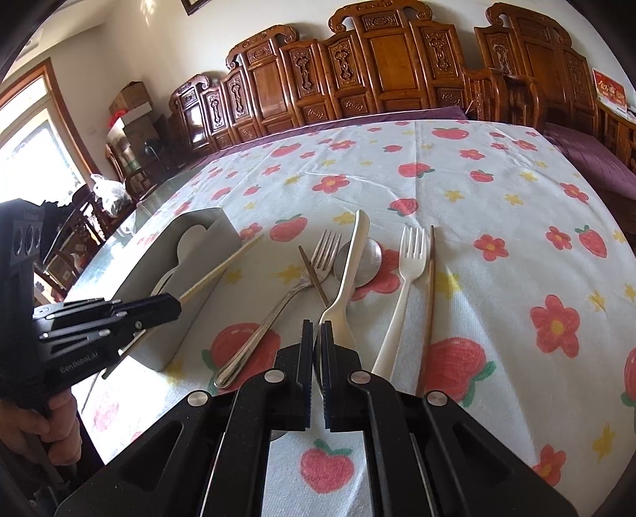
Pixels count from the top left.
Along the viewing direction, how far away is the point at column 251, row 84? 112.5 cm.
Along the viewing direction, how far away is the point at column 456, row 300? 16.7 cm.
Along the viewing direction, how far away is the point at column 398, row 404? 6.5 cm.
Along the viewing direction, how far away is the point at column 451, row 273? 18.4 cm.
Along the viewing direction, how far away is the point at column 312, row 174? 39.2 cm.
Along the viewing direction, how far away is the point at column 464, row 208? 23.0 cm.
